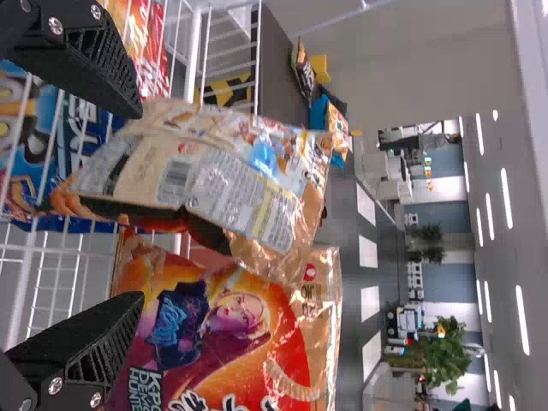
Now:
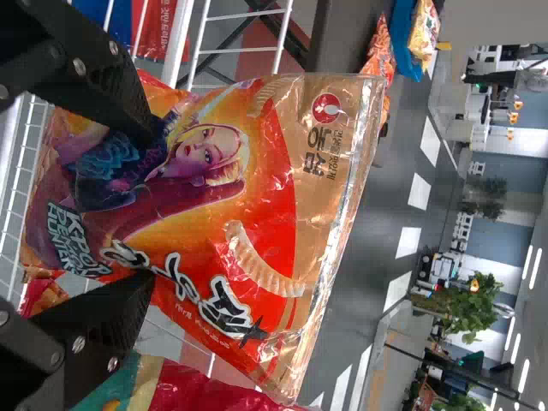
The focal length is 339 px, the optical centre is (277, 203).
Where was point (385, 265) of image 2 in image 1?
[354, 332]
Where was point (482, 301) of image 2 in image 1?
[452, 346]
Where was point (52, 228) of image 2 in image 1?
[133, 387]
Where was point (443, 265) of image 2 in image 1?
[408, 317]
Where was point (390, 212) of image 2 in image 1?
[346, 278]
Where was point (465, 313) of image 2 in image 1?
[441, 362]
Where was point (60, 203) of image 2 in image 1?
[143, 367]
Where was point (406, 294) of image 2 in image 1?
[381, 356]
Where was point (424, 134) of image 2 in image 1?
[358, 199]
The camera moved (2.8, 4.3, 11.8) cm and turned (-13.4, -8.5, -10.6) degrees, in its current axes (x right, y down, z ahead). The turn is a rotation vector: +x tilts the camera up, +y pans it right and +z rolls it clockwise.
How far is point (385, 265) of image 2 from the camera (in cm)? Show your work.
In image 1: (354, 332)
Lens distortion: small
Without the rotation = (354, 332) rotated by (13.4, 8.5, 10.6) degrees = (384, 267)
Shift in y = 267 - 265 = 2 px, too small to triangulate
Estimated depth ≈ 467.2 cm
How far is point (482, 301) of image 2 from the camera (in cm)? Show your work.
In image 1: (452, 346)
Lens distortion: small
Without the rotation = (452, 346) rotated by (13.4, 8.5, 10.6) degrees = (480, 301)
Shift in x = 480 - 482 = -2 px, too small to triangulate
Estimated depth ≈ 598.6 cm
